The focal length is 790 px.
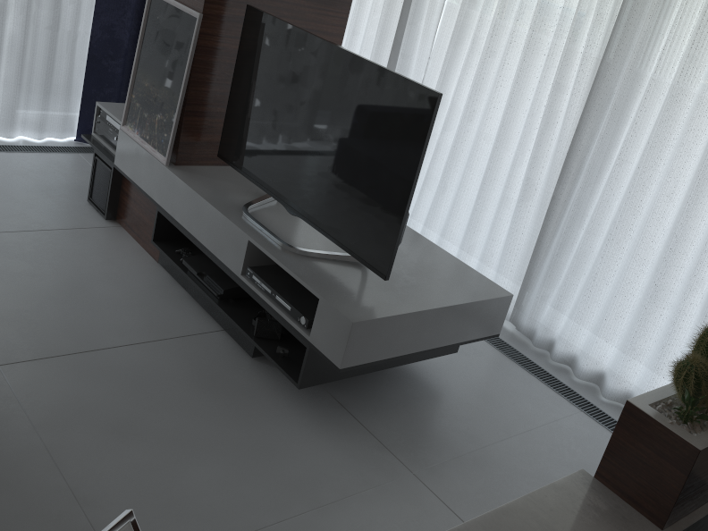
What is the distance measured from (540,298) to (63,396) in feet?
7.43

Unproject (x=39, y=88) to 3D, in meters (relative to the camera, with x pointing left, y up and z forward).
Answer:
(1.89, 1.07, 4.80)

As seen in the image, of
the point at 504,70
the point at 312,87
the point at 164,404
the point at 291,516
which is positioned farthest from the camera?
the point at 504,70

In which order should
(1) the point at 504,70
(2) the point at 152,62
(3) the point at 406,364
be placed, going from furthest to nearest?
1. (1) the point at 504,70
2. (2) the point at 152,62
3. (3) the point at 406,364

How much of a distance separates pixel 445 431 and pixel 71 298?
1.64 metres

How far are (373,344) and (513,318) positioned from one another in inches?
58.7

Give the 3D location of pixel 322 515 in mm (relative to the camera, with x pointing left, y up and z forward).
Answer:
(99, -790, 2555)

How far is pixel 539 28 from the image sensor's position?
150 inches

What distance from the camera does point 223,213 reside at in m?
3.28

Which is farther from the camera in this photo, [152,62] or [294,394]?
[152,62]

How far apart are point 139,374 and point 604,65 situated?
242 cm

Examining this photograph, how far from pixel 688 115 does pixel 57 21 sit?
3.54 m

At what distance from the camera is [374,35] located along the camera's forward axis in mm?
4794

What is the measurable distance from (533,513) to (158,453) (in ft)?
4.77

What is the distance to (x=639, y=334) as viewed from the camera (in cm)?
352

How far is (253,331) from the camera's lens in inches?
127

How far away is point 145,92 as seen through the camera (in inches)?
148

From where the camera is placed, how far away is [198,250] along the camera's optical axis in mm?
3778

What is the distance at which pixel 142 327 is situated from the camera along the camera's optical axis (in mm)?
3299

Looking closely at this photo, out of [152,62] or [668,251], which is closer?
[668,251]

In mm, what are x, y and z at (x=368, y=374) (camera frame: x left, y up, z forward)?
(-64, -461, 3394)

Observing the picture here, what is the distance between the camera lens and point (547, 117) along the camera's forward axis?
12.5ft

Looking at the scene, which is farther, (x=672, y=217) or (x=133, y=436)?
(x=672, y=217)
